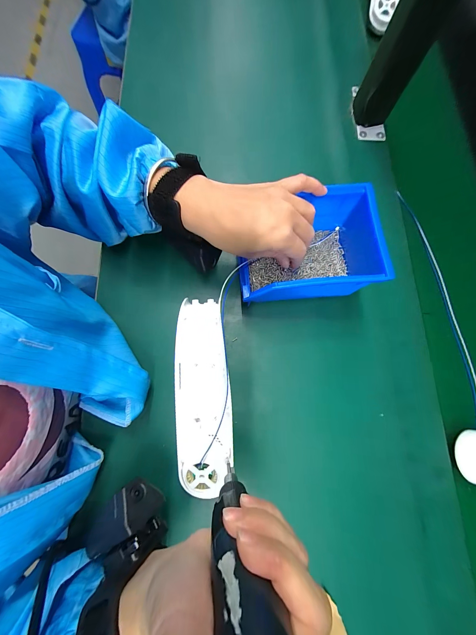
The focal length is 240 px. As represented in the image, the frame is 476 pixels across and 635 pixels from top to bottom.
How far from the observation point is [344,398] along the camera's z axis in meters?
0.272

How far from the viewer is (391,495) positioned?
24.5 centimetres

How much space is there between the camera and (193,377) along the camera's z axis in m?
0.241

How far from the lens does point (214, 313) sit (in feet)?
0.900

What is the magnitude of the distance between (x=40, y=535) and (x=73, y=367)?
0.123m

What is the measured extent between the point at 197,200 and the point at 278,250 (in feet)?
0.273

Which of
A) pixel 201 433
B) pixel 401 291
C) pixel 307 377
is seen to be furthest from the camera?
pixel 401 291

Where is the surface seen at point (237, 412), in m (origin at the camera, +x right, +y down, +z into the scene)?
(0.000, 0.103, 0.265)

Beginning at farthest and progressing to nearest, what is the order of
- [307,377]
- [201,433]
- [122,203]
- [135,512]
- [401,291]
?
[401,291] → [307,377] → [201,433] → [122,203] → [135,512]

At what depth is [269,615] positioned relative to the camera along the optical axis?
10.3cm

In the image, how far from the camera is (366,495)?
0.802 ft

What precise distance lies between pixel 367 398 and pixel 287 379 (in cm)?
9.2

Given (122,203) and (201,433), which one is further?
(201,433)

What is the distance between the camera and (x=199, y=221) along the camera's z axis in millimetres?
213

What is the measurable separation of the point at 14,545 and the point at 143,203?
0.270 m

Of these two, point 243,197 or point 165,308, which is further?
point 165,308

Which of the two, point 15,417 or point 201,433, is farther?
point 201,433

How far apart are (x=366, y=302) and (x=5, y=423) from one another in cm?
35.9

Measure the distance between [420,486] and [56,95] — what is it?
1.758 feet

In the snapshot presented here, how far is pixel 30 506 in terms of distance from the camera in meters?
0.170

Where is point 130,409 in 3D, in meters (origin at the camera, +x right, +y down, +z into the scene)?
(-0.105, 0.089, 0.239)

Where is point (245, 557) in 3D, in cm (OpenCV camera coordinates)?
(0.4, 11.3, 11.5)

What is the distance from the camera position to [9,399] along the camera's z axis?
0.569 ft
